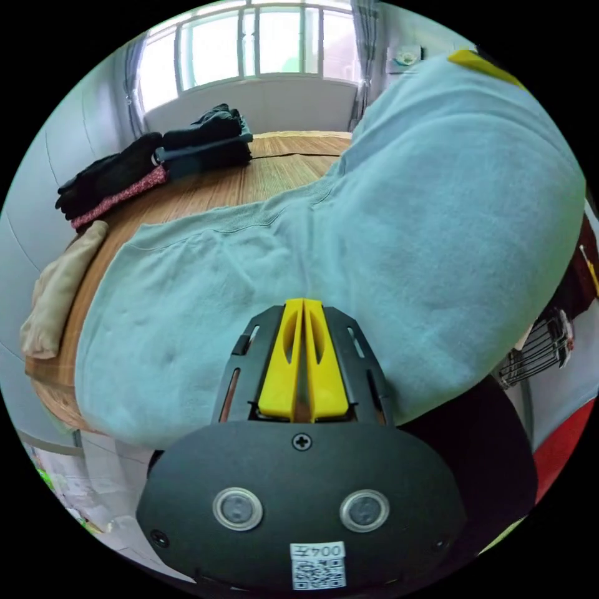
Prompt: Guess how far the spot at pixel (332,433) is from the lens. Answer in cm.
Response: It's about 4.8 centimeters away.

Prompt: Tell me the distance between the camera and the spot at pixel (237,447). Answer in cm.
Response: Looks like 4.3 centimeters.

Prompt: Can you tell how far the spot at pixel (312,451) is from the camera in cm?
Response: Close to 4.3 centimeters.

Prompt: What's the depth of the spot at pixel (349,450) in this frame in cm?
Response: Maybe 4.3 centimeters.

Prompt: How far is the spot at pixel (271,440) from the spot at pixel (312,451) in cm?
Response: 1.3 centimeters

Prompt: Can you measure the spot at pixel (326,455) to the spot at pixel (237,447) in cm?
Response: It's about 2.8 centimeters.

Prompt: The spot at pixel (317,437) is how far from the camera in cm?
Response: I'd say 4.7 centimeters.

